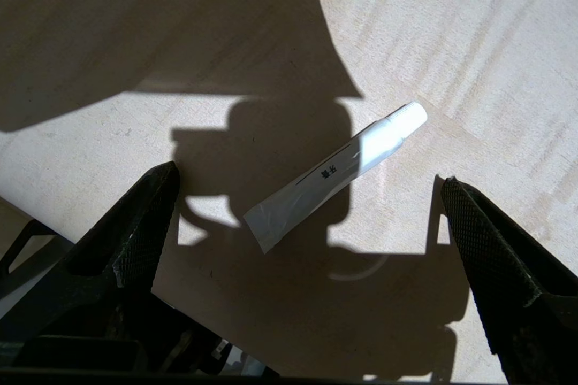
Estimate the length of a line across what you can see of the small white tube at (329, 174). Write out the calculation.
Real size ≈ 7.4 cm
Edges: (253, 234), (419, 104)
Size in the image = sqrt((419 - 253)^2 + (234 - 104)^2) = 211 px
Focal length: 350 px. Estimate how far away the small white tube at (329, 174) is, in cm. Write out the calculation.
Depth = focal length * real size / size in the image = 350 * 7.4 / 211 = 12.3 cm
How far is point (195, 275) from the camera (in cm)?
13.4
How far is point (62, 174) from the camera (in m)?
0.13
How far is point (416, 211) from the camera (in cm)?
13.2
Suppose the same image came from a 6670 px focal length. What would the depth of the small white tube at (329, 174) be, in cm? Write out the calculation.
Depth = focal length * real size / size in the image = 6670 * 7.4 / 211 = 233.9 cm
